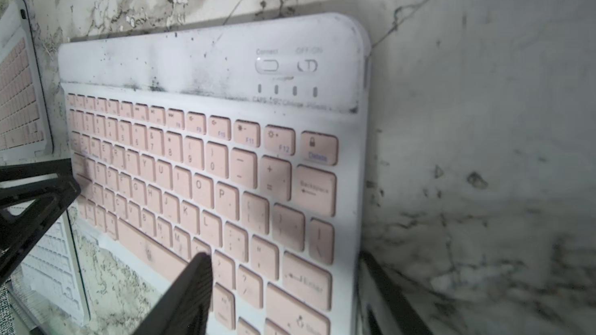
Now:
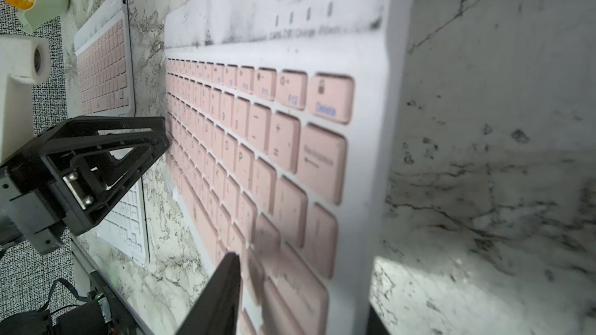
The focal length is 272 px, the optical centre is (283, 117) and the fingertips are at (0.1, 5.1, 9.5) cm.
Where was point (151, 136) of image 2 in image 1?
[55, 184]
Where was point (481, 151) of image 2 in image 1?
[434, 198]
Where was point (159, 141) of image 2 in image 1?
[66, 188]
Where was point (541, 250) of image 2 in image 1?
[511, 318]
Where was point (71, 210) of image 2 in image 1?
out of view
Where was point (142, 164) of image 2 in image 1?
[47, 217]
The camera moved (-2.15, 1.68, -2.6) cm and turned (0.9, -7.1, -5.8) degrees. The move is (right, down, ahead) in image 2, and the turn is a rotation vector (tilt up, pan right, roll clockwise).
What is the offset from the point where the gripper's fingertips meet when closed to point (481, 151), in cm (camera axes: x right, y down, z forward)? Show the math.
Same point in image 1: (434, 198)
Lens distortion: small
Corrected for the turn = (434, 198) rotated by (-0.9, 7.1, 5.8) degrees = (472, 227)
Shift in y = 227 − 151 = 76 px
Pixels from centre = 227 − 117 = 110 px
Depth = (focal length × move down − pixels from centre × move ahead) ÷ shift = (272 × 1.68 − 110 × (-2.6)) ÷ 76 = (456.96 − (-286)) ÷ 76 = 742.96 ÷ 76 = 9.8 cm
Right of the camera = (x − centre x) × depth ÷ focal length = (481 − 283) × 9.8 ÷ 272 = 7.1 cm
Down from the camera = (y − centre y) × depth ÷ focal length = (151 − 117) × 9.8 ÷ 272 = 1.2 cm
From the fingertips = (right, down, depth) − fingertips = (7.1, 1.2, 9.8) − (0.1, 5.1, 9.5) = (7.0, -3.9, 0.3) cm
Would the fingertips close on that exact spot? no
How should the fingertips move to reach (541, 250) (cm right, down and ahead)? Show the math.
Same point in image 1: (511, 318)
Lens distortion: small
Corrected for the turn = (511, 318) rotated by (-0.9, 7.1, 5.8) degrees = (553, 376)
Shift in y = 376 − 250 = 126 px
Pixels from centre = 376 − 117 = 259 px
Depth = (focal length × move down − pixels from centre × move ahead) ÷ shift = (272 × 1.68 − 259 × (-2.6)) ÷ 126 = (456.96 − (-673.4)) ÷ 126 = 1130.36 ÷ 126 = 9.0 cm
Right of the camera ≈ 8.6 cm
Down from the camera ≈ 4.1 cm
From the fingertips = (right, down, depth) − fingertips = (8.6, 4.1, 9.0) − (0.1, 5.1, 9.5) = (8.5, -1.0, -0.5) cm
Would the fingertips close on that exact spot? no
